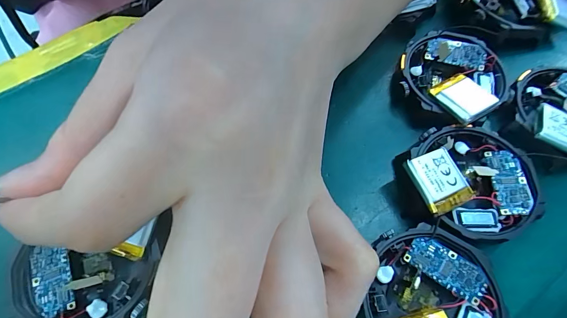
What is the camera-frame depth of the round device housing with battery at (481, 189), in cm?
13.4
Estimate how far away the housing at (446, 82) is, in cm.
15.6
